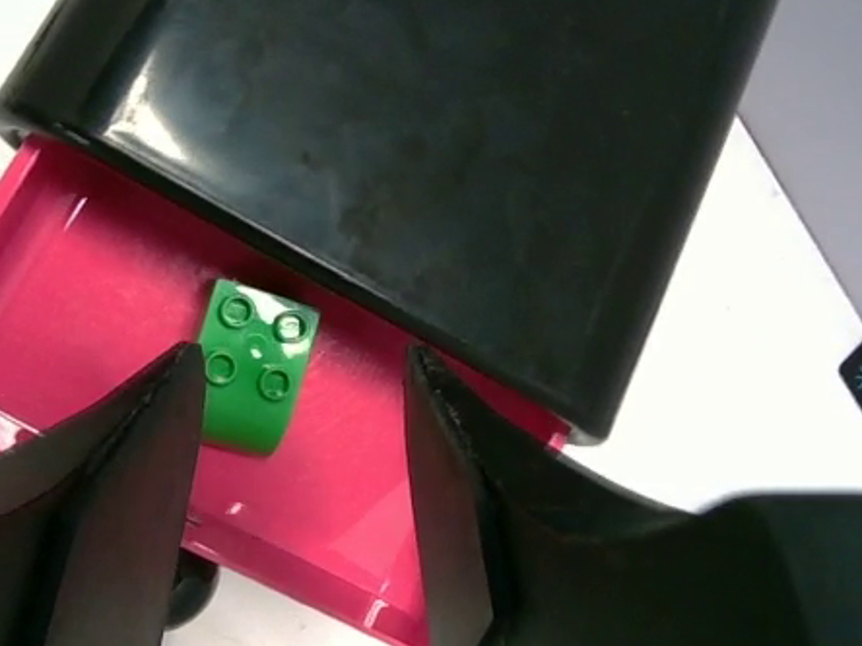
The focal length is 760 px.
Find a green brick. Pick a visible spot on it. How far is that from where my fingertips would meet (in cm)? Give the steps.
Where the fingertips would meet: pixel (302, 361), depth ≈ 14.9 cm
Green brick: pixel (259, 334), depth ≈ 21.3 cm
Forward = object depth − fingertip depth = 21.3 − 14.9 = 6.4 cm
Right of the fingertips ≈ -1.5 cm
Down from the fingertips ≈ 0.0 cm
Distance = √(forward² + right² + down²) = √(6.4² + (-1.5)² + 0.0²) = 6.6 cm
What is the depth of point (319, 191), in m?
0.189
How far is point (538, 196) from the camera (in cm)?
20.6
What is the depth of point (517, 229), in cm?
20.3
